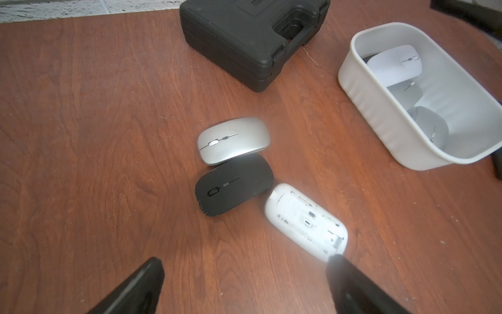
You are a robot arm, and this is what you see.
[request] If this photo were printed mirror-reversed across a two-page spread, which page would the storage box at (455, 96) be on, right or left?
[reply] Left
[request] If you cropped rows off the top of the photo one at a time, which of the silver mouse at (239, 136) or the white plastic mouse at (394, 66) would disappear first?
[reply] The white plastic mouse
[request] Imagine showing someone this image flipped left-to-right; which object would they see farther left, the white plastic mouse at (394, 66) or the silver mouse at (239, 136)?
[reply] The white plastic mouse
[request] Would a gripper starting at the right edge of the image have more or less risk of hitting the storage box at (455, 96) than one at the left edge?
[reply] More
